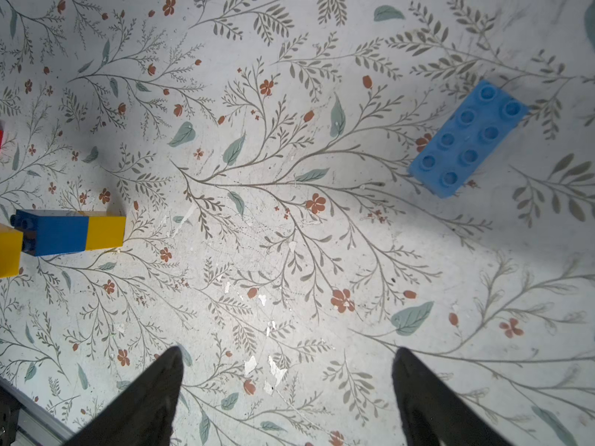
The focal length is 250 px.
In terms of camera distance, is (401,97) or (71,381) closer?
(401,97)

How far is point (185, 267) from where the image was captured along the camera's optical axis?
0.246 m

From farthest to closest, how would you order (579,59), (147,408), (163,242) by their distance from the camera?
(163,242)
(579,59)
(147,408)

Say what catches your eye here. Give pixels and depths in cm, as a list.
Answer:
- light blue brick [466,138]: 16.1 cm

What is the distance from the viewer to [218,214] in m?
0.235

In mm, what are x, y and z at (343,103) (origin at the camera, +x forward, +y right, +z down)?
(201, 36, -90)

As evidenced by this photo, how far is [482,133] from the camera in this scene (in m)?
0.155

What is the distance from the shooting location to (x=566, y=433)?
16.5 centimetres

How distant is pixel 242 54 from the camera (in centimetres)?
22.5

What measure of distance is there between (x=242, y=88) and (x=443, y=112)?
0.544 feet

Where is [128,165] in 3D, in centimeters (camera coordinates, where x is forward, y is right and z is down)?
(26.5, -18.4, -5.8)

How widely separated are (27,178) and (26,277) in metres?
0.121

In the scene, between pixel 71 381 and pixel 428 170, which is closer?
pixel 428 170

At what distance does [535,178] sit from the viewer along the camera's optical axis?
6.61 inches

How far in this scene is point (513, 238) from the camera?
0.172m

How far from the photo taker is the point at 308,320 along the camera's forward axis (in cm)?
21.2

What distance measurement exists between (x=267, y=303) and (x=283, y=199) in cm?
8.7

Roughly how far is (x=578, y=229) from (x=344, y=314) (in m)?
0.158
